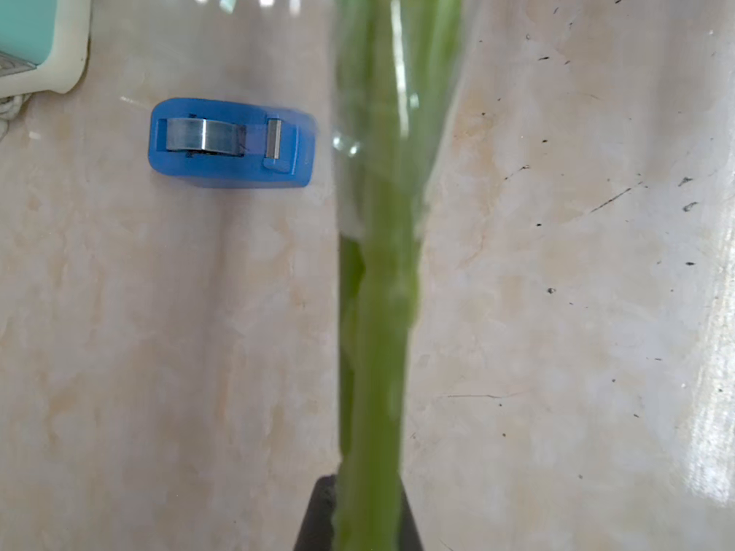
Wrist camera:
Q: Which is at a greater distance from the camera, pixel (518, 36) or pixel (262, 247)?
A: Pixel (262, 247)
Q: Which is at a greater distance from the camera, pixel (65, 329) or pixel (687, 388)?
A: Pixel (65, 329)
Q: Which is at a greater distance from the camera, pixel (217, 339) or pixel (717, 388)?
A: Pixel (217, 339)
Q: how far away is pixel (217, 339) from pixel (475, 254)
A: 21.2 cm
Q: What's the as-the-crow-flies distance from pixel (717, 388) to pixel (518, 36)?
A: 22.9 cm
Q: How far off is pixel (475, 254) from whoever took this picture?
A: 32.9 cm
Q: Find the real distance, not the image one, between pixel (262, 247) and pixel (65, 329).
A: 21.8 cm
